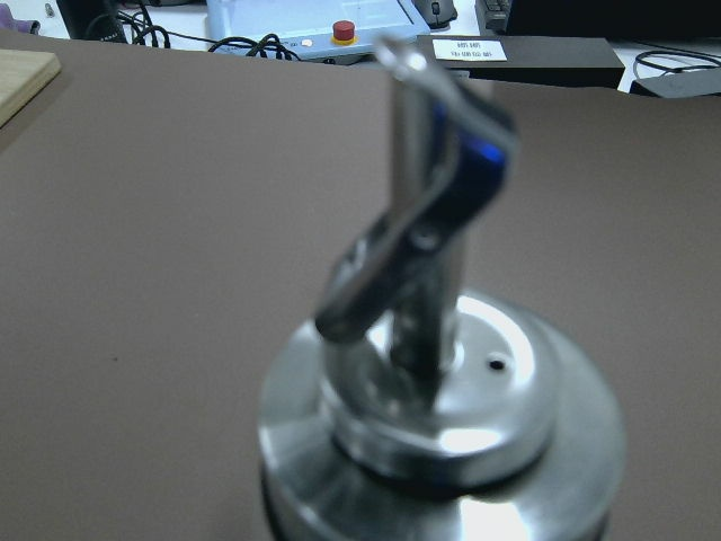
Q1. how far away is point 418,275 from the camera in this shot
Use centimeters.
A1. Around 12.3 centimeters.

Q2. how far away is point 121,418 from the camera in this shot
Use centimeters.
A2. Around 25.8 centimeters.

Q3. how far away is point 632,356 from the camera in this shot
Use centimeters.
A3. Around 28.6 centimeters.

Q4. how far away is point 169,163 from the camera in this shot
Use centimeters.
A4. Around 39.5 centimeters.

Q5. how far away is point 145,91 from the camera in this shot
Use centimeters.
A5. Around 46.4 centimeters.

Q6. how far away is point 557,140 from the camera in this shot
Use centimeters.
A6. Around 42.2 centimeters.

